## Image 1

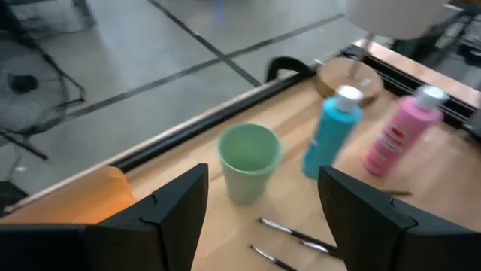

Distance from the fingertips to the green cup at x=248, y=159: 10.3 inches.
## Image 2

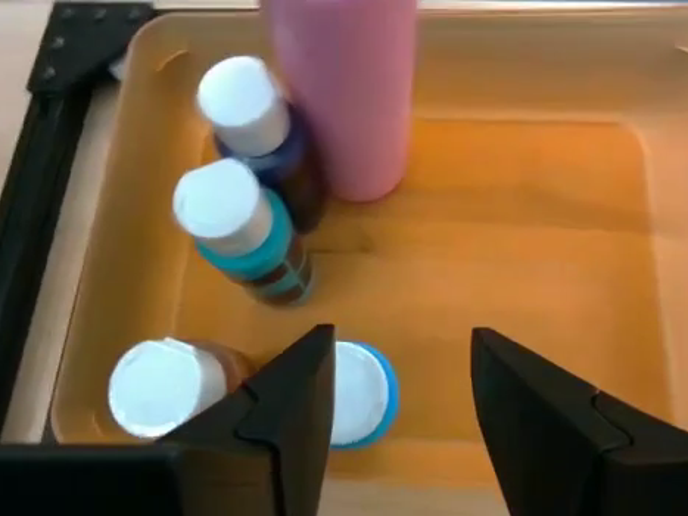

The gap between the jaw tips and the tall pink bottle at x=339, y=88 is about 3.7 inches.
